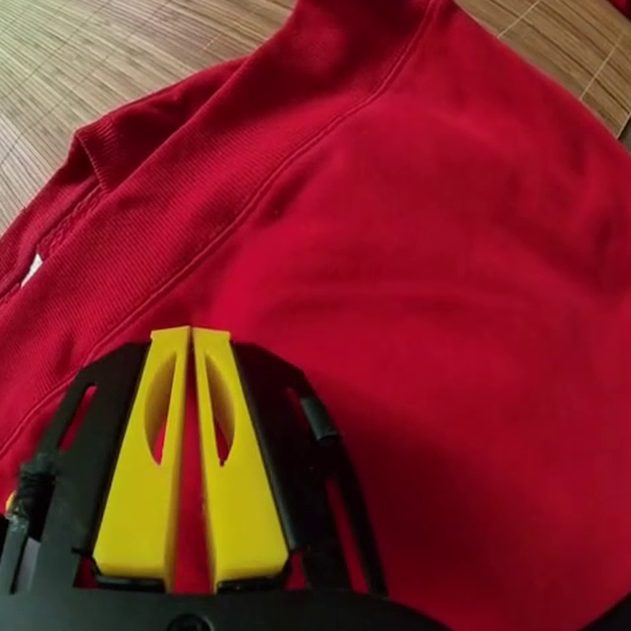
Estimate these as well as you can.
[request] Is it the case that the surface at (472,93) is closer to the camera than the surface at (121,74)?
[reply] Yes.
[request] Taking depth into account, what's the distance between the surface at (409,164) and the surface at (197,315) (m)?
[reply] Roughly 0.125 metres.
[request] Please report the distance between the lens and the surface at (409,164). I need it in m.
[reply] Roughly 0.175 metres.
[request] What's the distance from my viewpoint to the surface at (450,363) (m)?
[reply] Roughly 0.160 metres.
